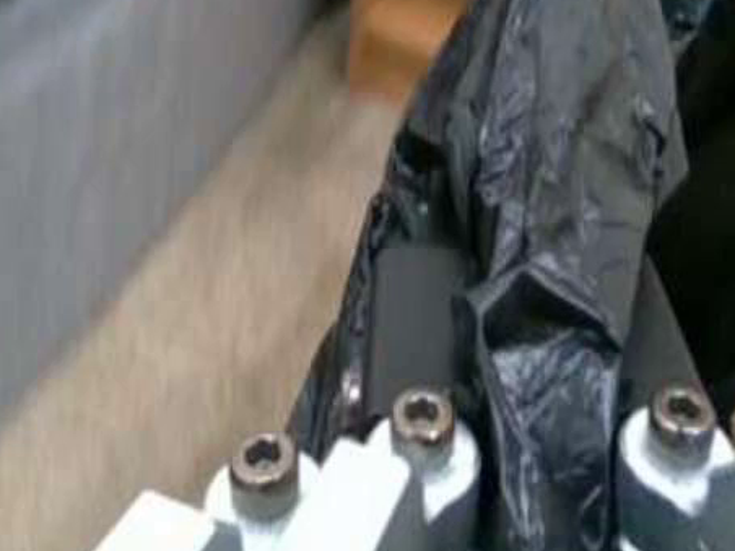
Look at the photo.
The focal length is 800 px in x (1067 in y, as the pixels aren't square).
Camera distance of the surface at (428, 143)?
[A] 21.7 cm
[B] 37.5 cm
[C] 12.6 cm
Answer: C
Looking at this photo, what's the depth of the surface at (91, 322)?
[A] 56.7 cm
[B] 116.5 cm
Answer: A
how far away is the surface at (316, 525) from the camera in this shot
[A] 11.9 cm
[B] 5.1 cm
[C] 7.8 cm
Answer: C
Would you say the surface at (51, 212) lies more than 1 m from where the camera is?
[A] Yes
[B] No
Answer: B
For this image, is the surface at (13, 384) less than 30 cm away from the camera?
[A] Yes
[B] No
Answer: B
